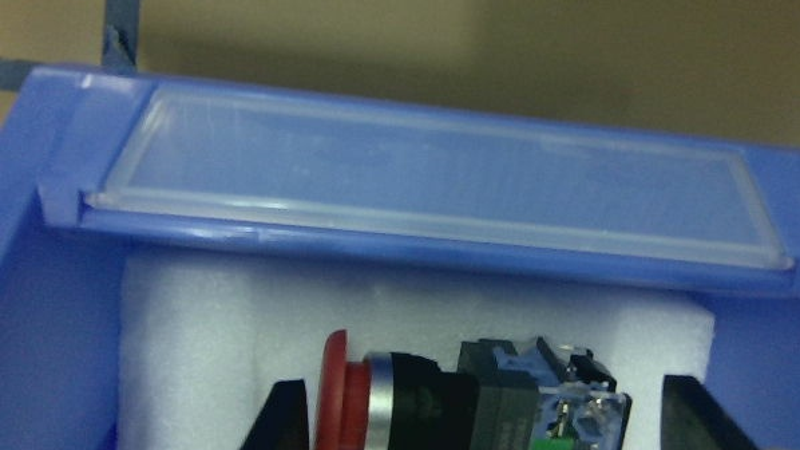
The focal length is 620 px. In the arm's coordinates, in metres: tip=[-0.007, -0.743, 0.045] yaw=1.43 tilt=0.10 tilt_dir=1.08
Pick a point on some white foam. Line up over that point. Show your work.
White foam: at (201, 320)
Going straight down, the gripper lands at: (480, 396)
Error right in the image ~ -0.075 m
Error up in the image ~ 0.016 m
Image right, in the arm's axes = (cos(yaw), sin(yaw)) = (cos(1.43), sin(1.43)) = (0.140, 0.990)
Image up, in the arm's axes = (-sin(yaw), cos(yaw)) = (-0.990, 0.140)
Move = error right * image right + error up * image up = -0.075 * (0.140, 0.990) + 0.016 * (-0.990, 0.140) = (-0.026, -0.072) m
Goal = tip + move = (-0.007, -0.743) + (-0.026, -0.072) = (-0.033, -0.815) m
Length of the move = sqrt((-0.026)**2 + (-0.072)**2) = 0.077 m
Lined up to begin with (within 0.02 m)? 0.077 >= 0.02, so no
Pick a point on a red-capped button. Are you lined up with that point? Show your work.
Red-capped button: at (455, 426)
Going straight down, the gripper lands at: (480, 396)
Error right in the image ~ -0.007 m
Error up in the image ~ -0.004 m
Image right, in the arm's axes = (cos(yaw), sin(yaw)) = (cos(1.43), sin(1.43)) = (0.140, 0.990)
Image up, in the arm's axes = (-sin(yaw), cos(yaw)) = (-0.990, 0.140)
Move = error right * image right + error up * image up = -0.007 * (0.140, 0.990) + (-0.004) * (-0.990, 0.140) = (0.003, -0.007) m
Goal = tip + move = (-0.007, -0.743) + (0.003, -0.007) = (-0.004, -0.750) m
Length of the move = sqrt(0.003**2 + (-0.007)**2) = 0.008 m
Lined up (within 0.02 m)? 0.008 < 0.02, so yes
